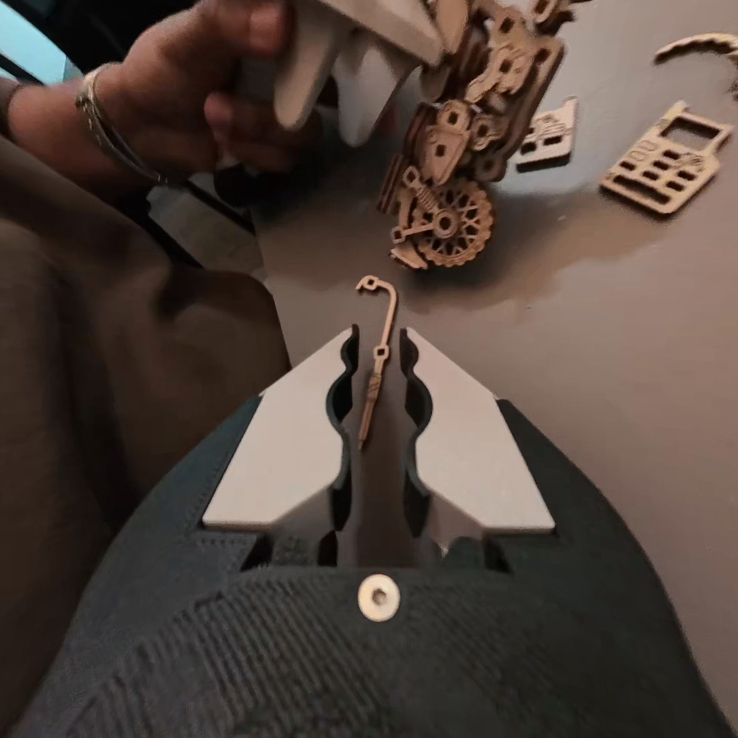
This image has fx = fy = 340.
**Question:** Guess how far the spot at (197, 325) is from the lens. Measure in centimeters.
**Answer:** Somewhere near 23.1 cm.

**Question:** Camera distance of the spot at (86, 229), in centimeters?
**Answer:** 22.6 cm, roughly.

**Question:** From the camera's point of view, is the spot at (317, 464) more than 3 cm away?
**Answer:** yes

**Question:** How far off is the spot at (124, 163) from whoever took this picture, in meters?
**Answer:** The depth is 0.224 m.

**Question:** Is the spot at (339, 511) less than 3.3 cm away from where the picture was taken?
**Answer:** no

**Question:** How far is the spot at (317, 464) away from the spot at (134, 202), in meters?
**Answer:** My estimate is 0.350 m.

